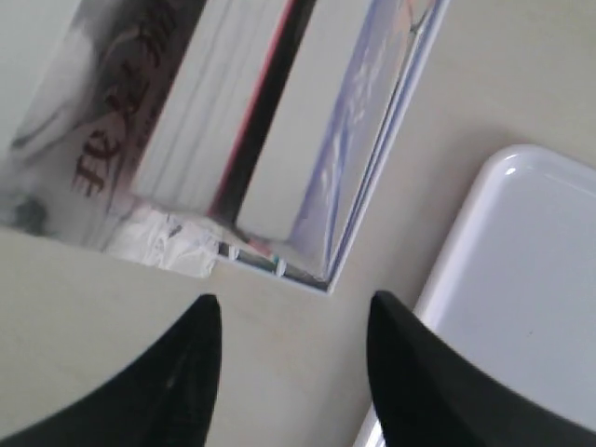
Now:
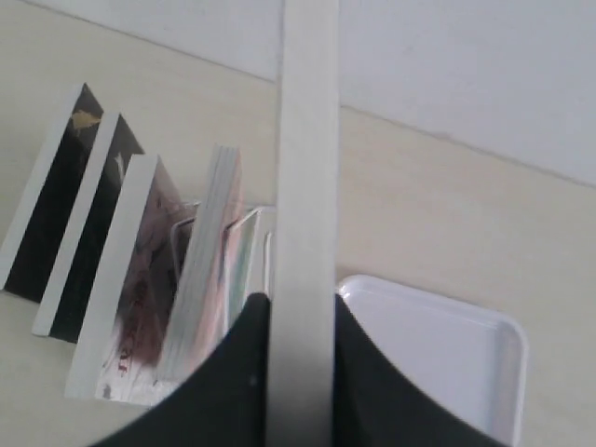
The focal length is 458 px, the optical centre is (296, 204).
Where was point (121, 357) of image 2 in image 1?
[87, 147]
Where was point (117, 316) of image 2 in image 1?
[78, 30]
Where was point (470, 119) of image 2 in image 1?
out of view
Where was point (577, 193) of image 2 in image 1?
out of view
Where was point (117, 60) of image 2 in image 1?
out of view
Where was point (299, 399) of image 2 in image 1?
moved
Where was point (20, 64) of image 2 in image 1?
out of view
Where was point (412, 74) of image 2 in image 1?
out of view
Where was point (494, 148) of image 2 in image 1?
out of view
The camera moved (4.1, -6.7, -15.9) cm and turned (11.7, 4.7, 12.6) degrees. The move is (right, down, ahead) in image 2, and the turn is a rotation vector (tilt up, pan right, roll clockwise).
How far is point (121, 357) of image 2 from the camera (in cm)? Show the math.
Same point in image 1: (87, 147)
Lens distortion: small
With the camera's turn undone = (87, 147) rotated by (-11.7, -4.7, -12.6) degrees = (41, 293)
Parallax in x = 41 - 121 = -80 px
Pixels from centre = 41 - 296 = -255 px
Depth = (focal length · move right - pixels from centre · move ahead) / parallax = (458 · 4.1 - (-255) · (-15.9)) / (-80) = (1877.8 - 4054.5) / (-80) = -2176.7 / (-80) = 27.2 cm
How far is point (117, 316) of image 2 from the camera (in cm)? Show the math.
Same point in image 1: (78, 30)
Lens distortion: small
With the camera's turn undone = (78, 30) rotated by (-11.7, -4.7, -12.6) degrees = (18, 179)
Parallax in y = 179 - 316 = -137 px
Pixels from centre = 179 - 204 = -25 px
Depth = (focal length · move down - pixels from centre · move ahead) / parallax = (458 · (-6.7) - (-25) · (-15.9)) / (-137) = (-3068.6 - 397.5) / (-137) = -3466.1 / (-137) = 25.3 cm
